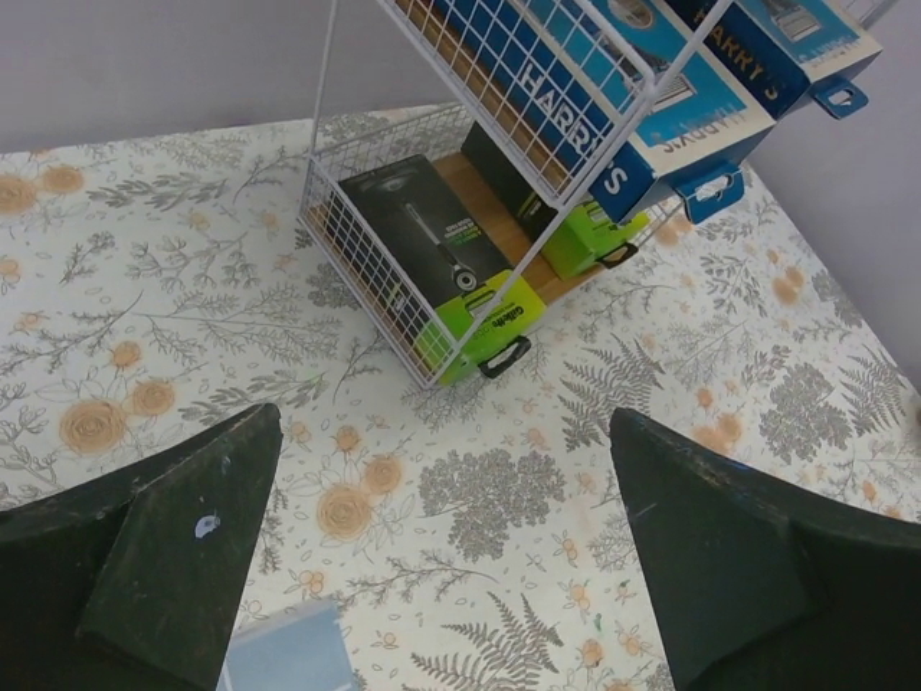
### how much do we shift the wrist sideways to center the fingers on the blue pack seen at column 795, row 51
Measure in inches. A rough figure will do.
Right by 8 inches

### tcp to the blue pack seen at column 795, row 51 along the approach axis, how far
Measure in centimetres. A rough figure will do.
~27 centimetres

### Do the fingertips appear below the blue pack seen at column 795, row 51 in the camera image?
Yes

